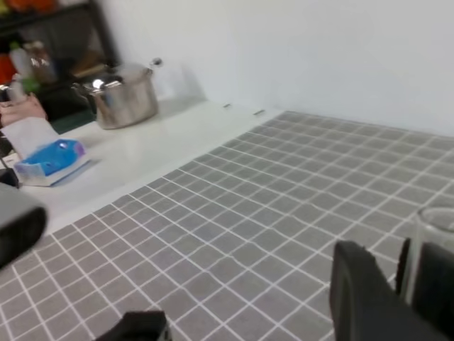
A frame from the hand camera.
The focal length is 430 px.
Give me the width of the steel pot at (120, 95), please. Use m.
0.19 m
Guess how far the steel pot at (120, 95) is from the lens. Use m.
1.23 m
